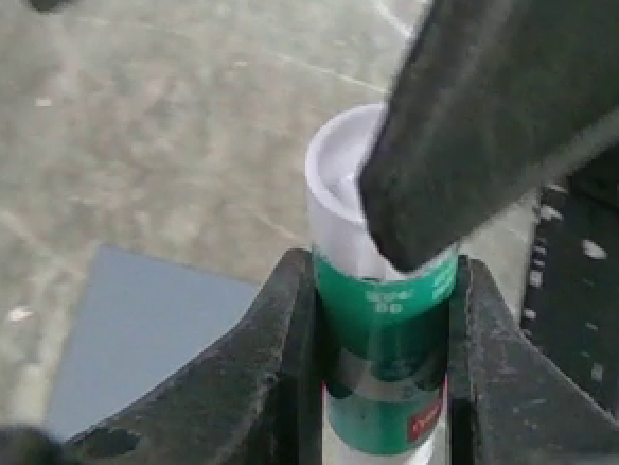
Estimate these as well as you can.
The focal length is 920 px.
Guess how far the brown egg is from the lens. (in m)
Brown egg not visible.
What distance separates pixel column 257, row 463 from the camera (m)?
0.086 m.
